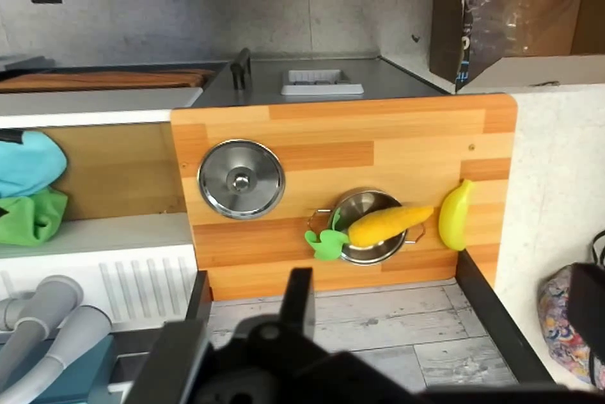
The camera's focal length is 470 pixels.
Query: Would you mind estimating how wide the round metal lid at (240, 177) is in centimeters?
Result: roughly 9.8 cm
Query: need distance the yellow banana at (456, 202) to the round metal lid at (240, 177)
I need it in centimeters.
Result: ~26.3 cm
Query: Depth reading at the round metal lid at (240, 177) in centimeters?
Result: Looks like 54.1 cm.
Query: Say the depth of the yellow banana at (456, 202). I need it in centimeters.
Result: It's roughly 58.6 cm from the lens.
